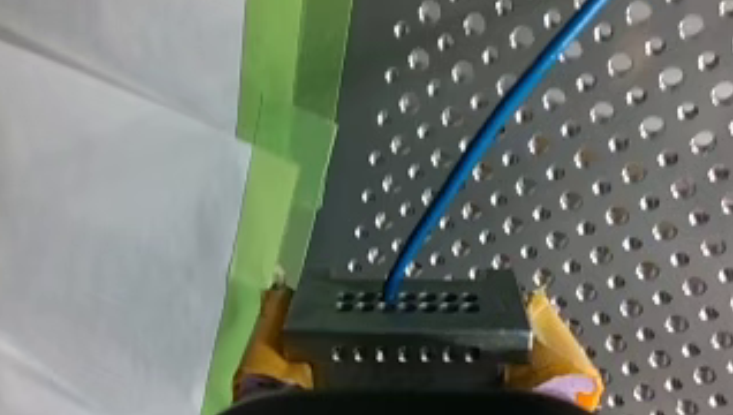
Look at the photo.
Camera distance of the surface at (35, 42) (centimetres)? It's 38.0 cm away.
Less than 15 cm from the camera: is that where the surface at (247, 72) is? no
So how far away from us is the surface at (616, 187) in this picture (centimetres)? Maybe 28.9 cm.
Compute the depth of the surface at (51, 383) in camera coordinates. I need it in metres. The depth is 0.498 m.
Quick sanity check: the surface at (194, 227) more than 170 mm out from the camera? yes
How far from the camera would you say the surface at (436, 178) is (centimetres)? 31.7 cm or so.
